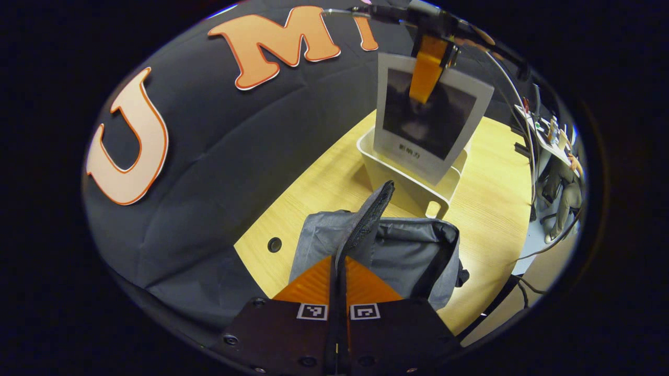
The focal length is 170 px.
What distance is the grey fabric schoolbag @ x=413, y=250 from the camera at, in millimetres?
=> 327
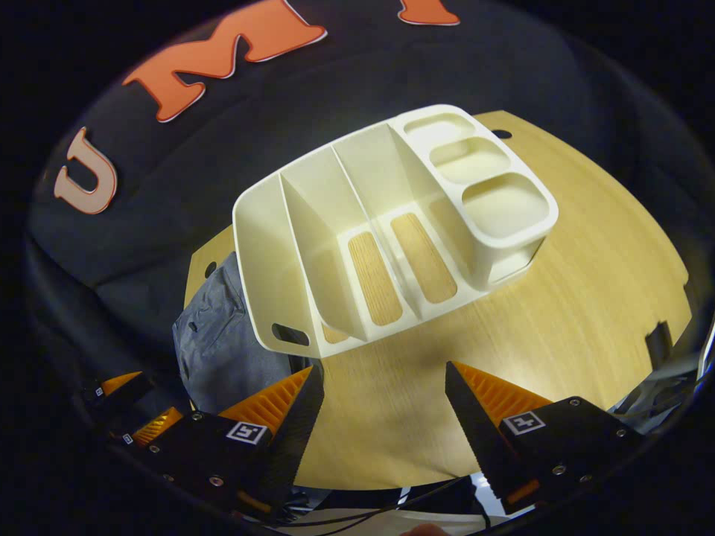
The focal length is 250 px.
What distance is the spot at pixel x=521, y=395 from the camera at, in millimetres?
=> 79
